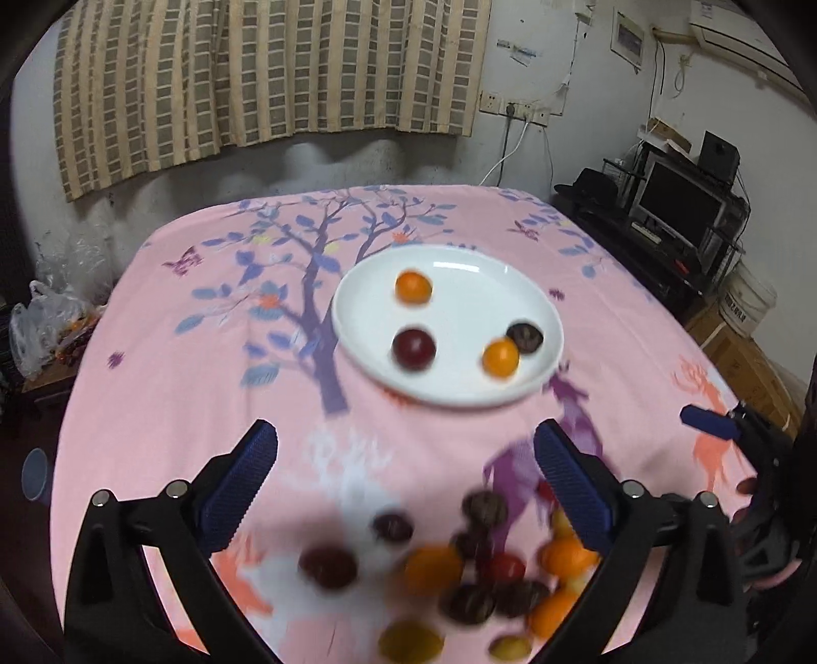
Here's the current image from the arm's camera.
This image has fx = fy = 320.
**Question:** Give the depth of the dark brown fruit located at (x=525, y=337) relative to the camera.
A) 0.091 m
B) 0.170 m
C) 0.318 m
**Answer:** C)

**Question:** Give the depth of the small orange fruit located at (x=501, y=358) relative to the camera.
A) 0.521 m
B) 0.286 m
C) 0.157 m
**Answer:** B)

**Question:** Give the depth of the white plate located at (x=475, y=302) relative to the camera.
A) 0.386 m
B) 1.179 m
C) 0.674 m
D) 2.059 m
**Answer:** A)

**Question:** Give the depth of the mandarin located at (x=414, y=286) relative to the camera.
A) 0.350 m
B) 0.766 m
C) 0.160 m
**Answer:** A)

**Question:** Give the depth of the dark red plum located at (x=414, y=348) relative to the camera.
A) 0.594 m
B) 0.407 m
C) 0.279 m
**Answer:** C)

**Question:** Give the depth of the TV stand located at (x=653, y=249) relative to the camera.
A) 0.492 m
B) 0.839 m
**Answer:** B)

